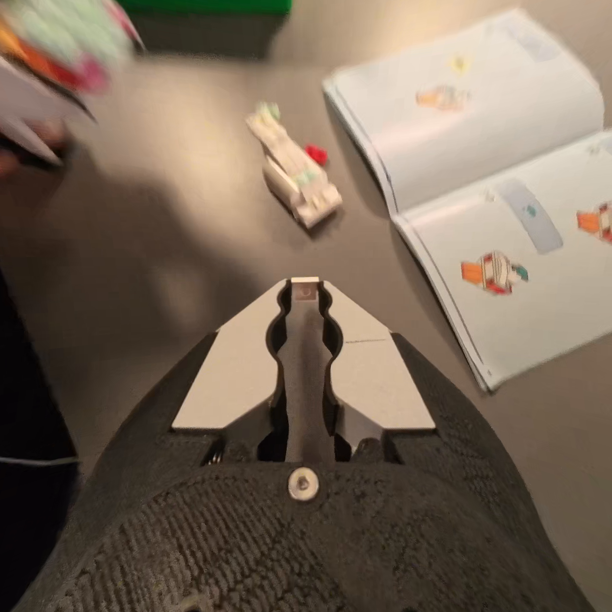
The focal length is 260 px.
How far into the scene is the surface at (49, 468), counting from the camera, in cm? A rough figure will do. The camera is 20 centimeters from the surface at (49, 468).
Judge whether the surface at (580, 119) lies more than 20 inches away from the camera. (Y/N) N.
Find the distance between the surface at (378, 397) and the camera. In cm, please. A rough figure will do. The depth is 7 centimeters.
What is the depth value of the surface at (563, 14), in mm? Roughly 209 millimeters.
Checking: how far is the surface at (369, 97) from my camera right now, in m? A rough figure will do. 0.19 meters or so.
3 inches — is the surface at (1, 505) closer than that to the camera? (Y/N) N.
